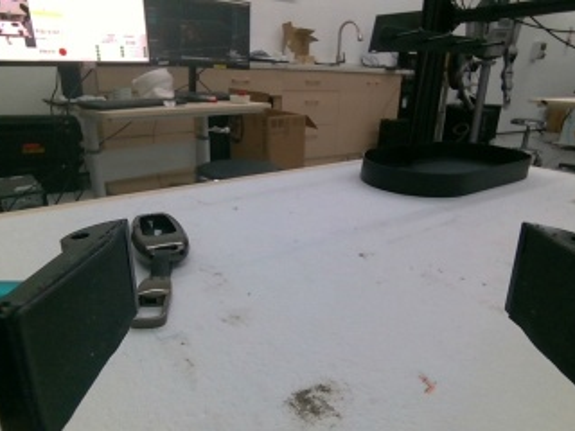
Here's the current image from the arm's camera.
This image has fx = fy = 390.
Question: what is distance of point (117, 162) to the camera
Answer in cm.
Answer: Roughly 186.2 cm.

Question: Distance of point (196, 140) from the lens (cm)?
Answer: Roughly 211.3 cm.

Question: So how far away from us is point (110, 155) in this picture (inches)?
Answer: Roughly 71.9 in.

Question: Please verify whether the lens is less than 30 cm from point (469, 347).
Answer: Yes.

